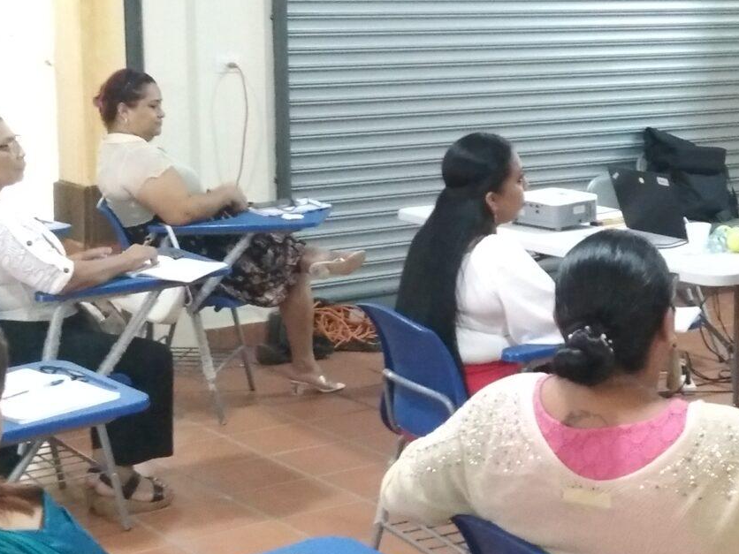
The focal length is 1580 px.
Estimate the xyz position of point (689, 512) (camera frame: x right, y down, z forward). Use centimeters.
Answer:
(42, 31, 204)

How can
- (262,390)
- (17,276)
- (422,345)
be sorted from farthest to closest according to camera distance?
1. (262,390)
2. (17,276)
3. (422,345)

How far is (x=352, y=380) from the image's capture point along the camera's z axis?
609cm

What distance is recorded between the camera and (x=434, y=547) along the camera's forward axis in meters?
4.24

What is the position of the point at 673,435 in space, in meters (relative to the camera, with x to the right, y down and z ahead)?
(0.41, 0.21, 2.09)

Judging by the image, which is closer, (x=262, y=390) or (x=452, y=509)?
(x=452, y=509)

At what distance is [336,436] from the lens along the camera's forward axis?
535 centimetres

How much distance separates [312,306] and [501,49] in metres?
1.63

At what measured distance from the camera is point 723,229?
15.5 feet

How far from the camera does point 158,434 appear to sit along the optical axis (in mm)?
4777

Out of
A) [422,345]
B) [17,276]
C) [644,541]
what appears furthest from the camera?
[17,276]

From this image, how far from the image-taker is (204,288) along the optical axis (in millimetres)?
5626

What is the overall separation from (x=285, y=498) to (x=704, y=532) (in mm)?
2791

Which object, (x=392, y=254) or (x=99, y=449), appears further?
(x=392, y=254)

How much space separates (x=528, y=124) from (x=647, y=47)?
81cm

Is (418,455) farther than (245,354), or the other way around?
(245,354)

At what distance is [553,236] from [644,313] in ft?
9.31

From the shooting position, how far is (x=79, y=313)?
4.94 meters

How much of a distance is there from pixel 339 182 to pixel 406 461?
440 centimetres

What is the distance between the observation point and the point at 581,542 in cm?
214

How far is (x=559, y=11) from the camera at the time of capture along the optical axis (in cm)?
723

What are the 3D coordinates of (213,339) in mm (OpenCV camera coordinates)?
(-635, 257, 6658)

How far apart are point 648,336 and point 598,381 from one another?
106 millimetres
